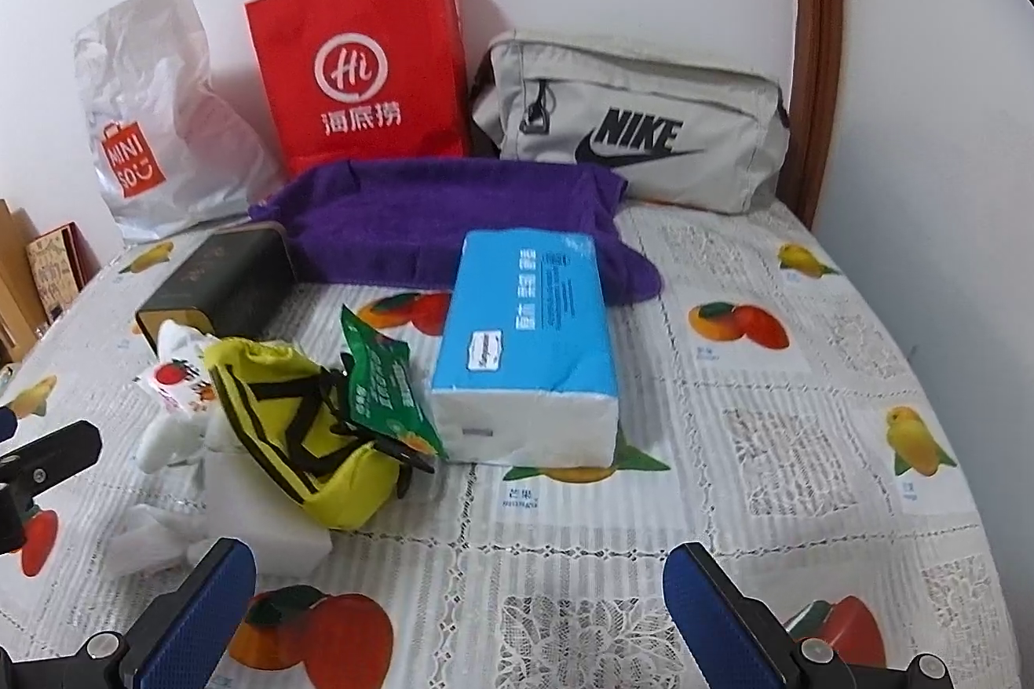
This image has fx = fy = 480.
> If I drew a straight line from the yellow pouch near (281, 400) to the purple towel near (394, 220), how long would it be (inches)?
approx. 11.9 in
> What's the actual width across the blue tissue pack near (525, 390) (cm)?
approx. 8.3 cm
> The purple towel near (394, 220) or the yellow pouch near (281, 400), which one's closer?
the yellow pouch
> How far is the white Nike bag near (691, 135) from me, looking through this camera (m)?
approx. 0.407 m
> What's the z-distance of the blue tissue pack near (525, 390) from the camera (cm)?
approx. 21.2 cm
